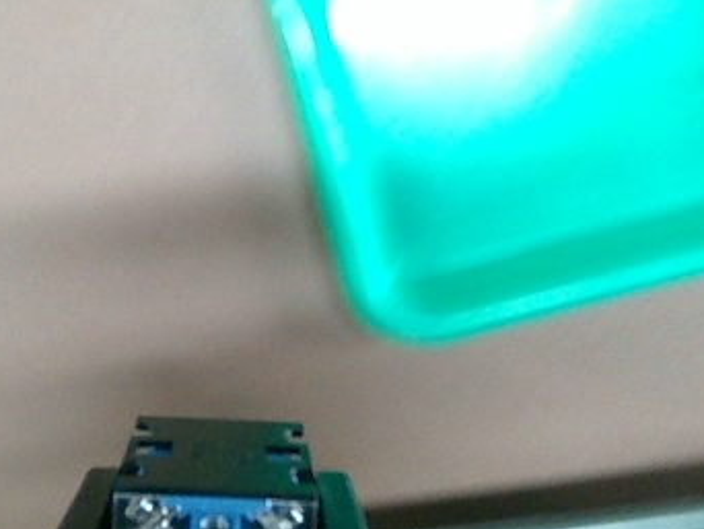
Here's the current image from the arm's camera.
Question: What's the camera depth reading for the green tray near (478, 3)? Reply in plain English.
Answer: The green tray near (478, 3) is at a depth of 0.284 metres.

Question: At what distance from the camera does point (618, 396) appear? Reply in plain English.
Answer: As far as I can tell, point (618, 396) is 0.316 metres from the camera.

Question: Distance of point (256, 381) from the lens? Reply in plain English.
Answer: As far as I can tell, point (256, 381) is 0.307 metres from the camera.

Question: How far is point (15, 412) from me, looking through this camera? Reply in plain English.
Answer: From the lens, point (15, 412) is about 0.304 metres away.

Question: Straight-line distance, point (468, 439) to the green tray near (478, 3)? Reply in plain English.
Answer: The 3D distance between point (468, 439) and the green tray near (478, 3) comes to 0.163 metres.

